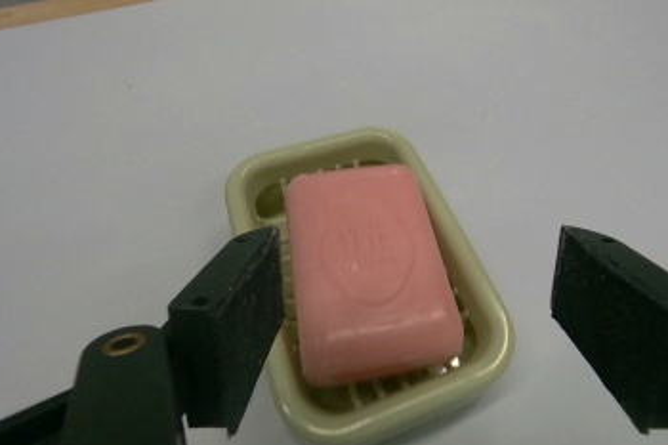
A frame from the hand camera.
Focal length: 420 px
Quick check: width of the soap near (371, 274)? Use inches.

2.1 in wide.

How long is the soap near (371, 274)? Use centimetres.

It comes to about 8.1 cm.

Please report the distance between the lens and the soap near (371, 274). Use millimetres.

About 143 mm from the camera.

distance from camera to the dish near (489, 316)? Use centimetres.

Maybe 14.8 cm.

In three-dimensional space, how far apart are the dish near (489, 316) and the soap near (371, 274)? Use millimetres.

Around 45 mm, point to point.

